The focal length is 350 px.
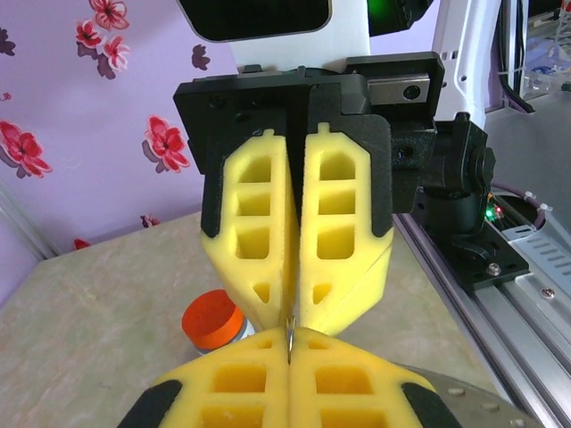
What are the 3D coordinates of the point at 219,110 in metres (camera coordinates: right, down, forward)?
(-0.025, -0.039, 0.131)

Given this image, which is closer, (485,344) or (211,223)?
(211,223)

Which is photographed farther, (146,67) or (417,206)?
(146,67)

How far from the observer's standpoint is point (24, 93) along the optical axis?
62.3cm

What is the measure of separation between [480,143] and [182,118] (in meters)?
0.320

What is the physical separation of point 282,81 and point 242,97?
1.5cm

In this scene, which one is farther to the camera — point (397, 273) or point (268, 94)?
point (397, 273)

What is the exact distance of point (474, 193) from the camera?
0.372 metres

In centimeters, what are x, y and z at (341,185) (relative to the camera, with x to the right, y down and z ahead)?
(1.6, -0.8, 10.4)

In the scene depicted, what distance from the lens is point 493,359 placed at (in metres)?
0.309

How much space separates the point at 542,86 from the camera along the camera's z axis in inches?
26.29

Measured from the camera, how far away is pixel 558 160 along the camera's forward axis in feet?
1.631

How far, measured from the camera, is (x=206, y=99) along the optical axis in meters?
0.128

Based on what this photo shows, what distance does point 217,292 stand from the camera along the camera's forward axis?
1.050 ft

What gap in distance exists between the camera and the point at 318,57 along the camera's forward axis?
0.136 m

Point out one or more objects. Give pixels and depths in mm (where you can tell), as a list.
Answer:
- keyring [289, 339]
- orange-capped pill bottle [213, 320]: 293 mm

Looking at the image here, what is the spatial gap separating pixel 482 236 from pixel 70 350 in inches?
22.03

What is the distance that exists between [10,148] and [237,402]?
82.3 cm
